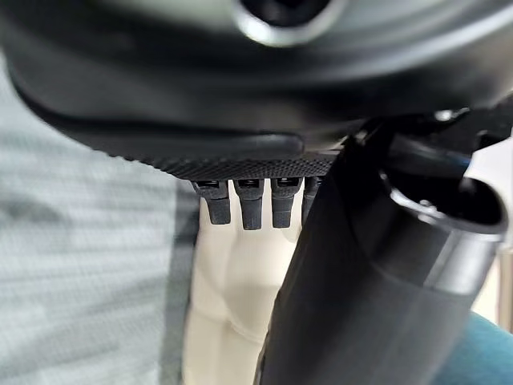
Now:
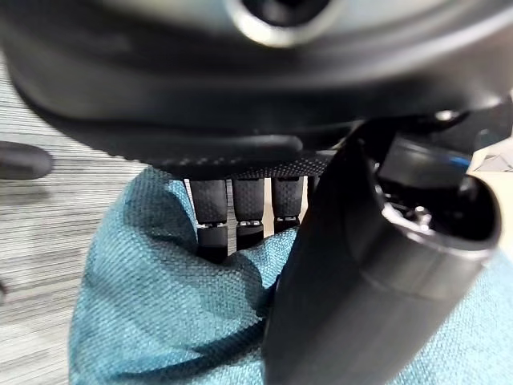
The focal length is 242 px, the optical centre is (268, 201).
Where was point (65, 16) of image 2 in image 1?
on the gripper
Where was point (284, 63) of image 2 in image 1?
on the gripper
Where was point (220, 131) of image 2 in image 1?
on the gripper
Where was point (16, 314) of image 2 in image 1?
out of view
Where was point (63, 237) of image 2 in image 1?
out of view
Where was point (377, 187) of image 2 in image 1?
on the gripper
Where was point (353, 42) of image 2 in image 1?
moved
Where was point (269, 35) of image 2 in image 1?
moved
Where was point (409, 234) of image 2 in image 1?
moved
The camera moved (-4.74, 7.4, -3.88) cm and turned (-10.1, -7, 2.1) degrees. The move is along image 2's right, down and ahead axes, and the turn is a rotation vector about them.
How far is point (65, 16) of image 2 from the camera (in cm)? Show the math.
In image 1: it moves with the camera, so can't triangulate
Depth by eye ~ 4.0 cm
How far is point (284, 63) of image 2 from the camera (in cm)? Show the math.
In image 1: it moves with the camera, so can't triangulate
Depth by eye ~ 4.8 cm
